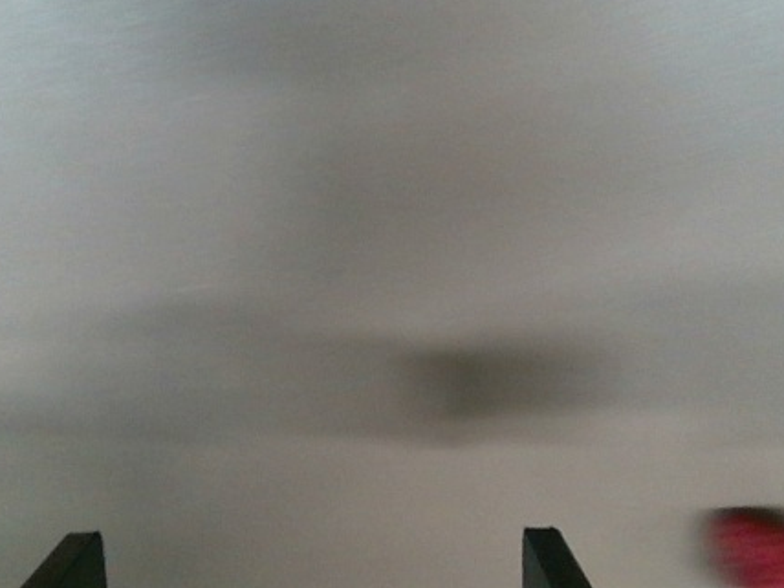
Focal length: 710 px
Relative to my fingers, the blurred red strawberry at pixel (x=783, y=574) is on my right.
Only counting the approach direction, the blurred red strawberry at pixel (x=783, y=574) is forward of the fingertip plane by 2.6 cm.
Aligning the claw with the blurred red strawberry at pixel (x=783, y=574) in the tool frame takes 12.7 cm right and 2.4 cm down.
